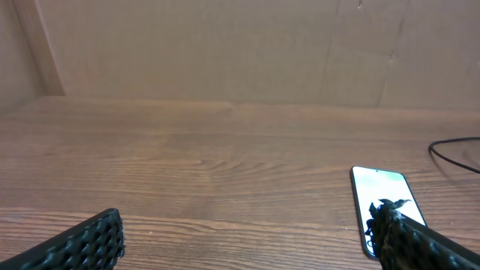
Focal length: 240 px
| fingertip-to-phone distance (inches) | 12.7 |
